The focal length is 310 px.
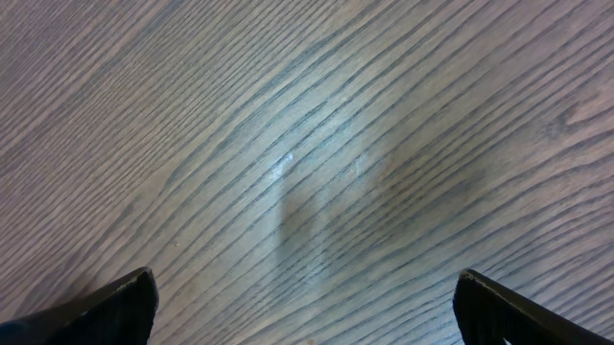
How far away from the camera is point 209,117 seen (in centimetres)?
20.0

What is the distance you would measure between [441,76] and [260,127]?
0.11m

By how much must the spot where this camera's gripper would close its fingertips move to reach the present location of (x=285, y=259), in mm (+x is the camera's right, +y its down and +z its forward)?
(-12, 21, 102)

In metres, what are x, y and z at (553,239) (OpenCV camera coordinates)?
(0.137, 0.037, 0.170)

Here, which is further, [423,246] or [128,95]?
[128,95]

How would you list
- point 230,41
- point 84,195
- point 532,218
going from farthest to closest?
1. point 84,195
2. point 230,41
3. point 532,218

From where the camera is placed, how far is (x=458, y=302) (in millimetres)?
93

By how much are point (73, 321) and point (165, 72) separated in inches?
6.90

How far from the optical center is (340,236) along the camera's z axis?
0.19m

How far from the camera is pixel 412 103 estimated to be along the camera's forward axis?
0.583 feet

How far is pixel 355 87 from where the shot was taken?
18.3cm

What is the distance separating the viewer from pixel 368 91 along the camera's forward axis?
181 mm

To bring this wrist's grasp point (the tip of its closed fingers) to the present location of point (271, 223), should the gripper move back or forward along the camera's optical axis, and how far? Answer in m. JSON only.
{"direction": "forward", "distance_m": 0.102}

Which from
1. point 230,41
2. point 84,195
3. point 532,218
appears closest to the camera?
point 532,218

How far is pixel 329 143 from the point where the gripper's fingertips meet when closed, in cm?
10.7

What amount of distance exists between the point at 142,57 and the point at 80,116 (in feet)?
0.21

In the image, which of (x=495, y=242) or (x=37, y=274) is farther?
(x=37, y=274)

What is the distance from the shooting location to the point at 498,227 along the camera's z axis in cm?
17.4

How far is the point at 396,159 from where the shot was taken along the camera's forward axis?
7.13 inches

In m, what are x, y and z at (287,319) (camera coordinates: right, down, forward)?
(-0.011, 0.095, 0.199)

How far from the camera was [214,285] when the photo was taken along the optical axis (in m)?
0.21

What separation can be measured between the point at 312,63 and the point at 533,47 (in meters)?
0.12

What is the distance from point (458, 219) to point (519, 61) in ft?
0.30

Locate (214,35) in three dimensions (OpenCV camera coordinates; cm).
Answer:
(-5.7, -8.6, 19.6)

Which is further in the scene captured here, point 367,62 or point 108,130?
point 108,130

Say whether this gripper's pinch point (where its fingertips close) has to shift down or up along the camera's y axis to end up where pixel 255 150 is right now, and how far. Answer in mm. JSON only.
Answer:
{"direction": "up", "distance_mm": 48}

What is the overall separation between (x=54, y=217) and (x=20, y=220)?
0.100 ft
